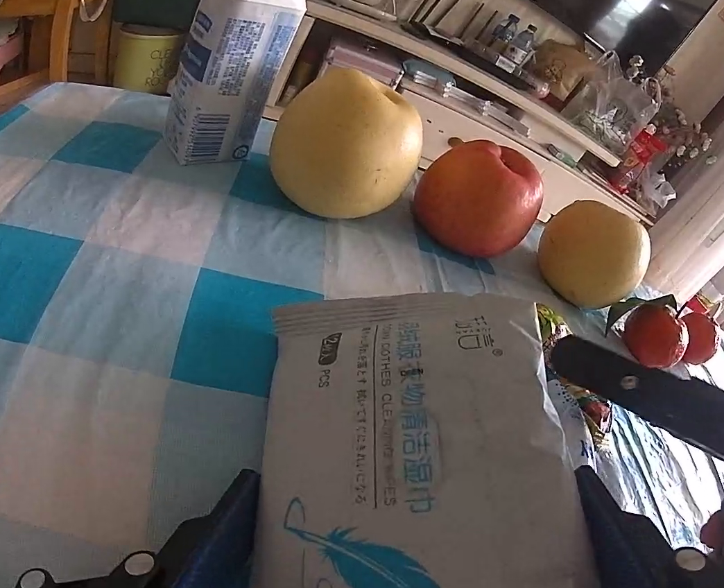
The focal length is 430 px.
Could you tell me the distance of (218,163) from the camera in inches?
9.02

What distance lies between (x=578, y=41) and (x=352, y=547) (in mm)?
1738

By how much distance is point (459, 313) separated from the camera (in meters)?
0.137

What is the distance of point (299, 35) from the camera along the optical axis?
1005mm

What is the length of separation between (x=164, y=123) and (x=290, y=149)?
113 millimetres

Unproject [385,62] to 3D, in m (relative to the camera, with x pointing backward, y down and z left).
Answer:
(-1.077, -0.658, -0.043)

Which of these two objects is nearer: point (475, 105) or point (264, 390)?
point (264, 390)

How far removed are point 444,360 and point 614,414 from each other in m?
0.165

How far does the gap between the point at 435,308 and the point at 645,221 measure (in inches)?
68.51

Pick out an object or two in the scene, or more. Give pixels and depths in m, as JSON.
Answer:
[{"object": "grey wipes pack", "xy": [417, 498], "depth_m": 0.090}]

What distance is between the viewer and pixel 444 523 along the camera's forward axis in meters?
0.084

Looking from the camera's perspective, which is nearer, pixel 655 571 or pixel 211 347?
pixel 655 571

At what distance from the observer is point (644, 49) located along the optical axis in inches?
46.50

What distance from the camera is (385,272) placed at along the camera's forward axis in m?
0.217

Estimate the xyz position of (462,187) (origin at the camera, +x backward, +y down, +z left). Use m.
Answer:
(-0.230, -0.061, -0.054)

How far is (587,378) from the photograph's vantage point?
14.6cm

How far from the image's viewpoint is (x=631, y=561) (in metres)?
0.058

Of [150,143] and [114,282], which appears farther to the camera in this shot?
[150,143]
